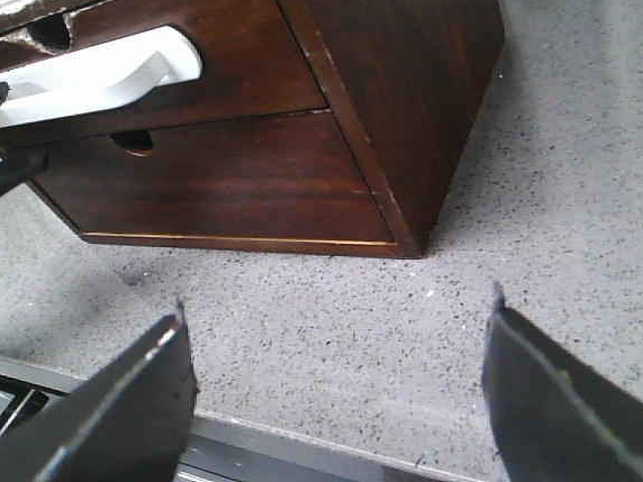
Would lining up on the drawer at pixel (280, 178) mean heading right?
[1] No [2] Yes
[1] No
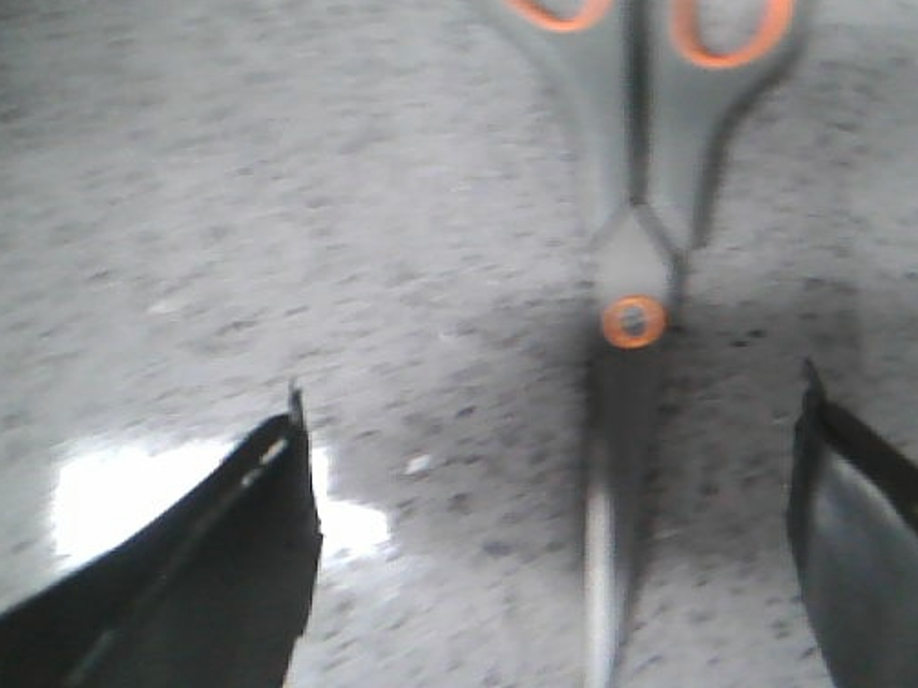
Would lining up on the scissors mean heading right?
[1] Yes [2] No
[1] Yes
